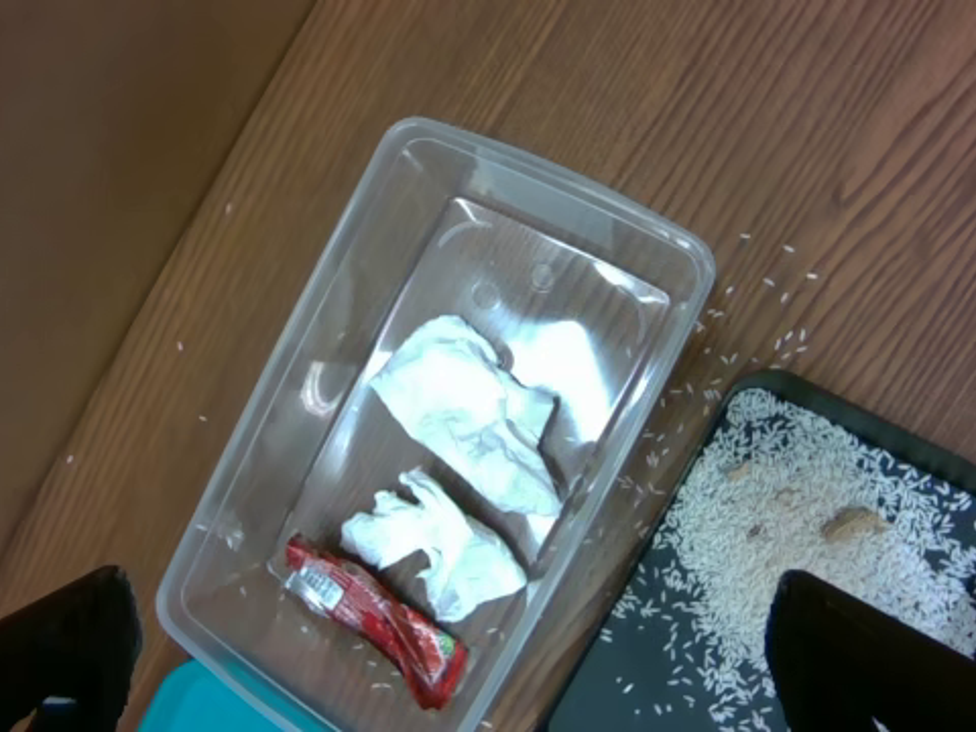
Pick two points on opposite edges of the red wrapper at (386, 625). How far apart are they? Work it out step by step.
Physical span ≈ 13.7 cm
Edges: (290, 540), (454, 686)
Apparent span = √((454 − 290)² + (686 − 540)²) = 220 px
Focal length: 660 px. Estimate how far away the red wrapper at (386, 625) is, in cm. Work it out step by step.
Depth = focal length × physical span ÷ apparent span = 660 × 13.7 ÷ 220 = 41.1 cm
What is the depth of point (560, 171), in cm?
32.7
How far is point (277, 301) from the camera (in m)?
0.47
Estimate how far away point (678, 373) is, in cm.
39.7
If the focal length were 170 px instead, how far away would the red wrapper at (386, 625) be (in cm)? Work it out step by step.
Depth = focal length × physical span ÷ apparent span = 170 × 13.7 ÷ 220 = 10.6 cm
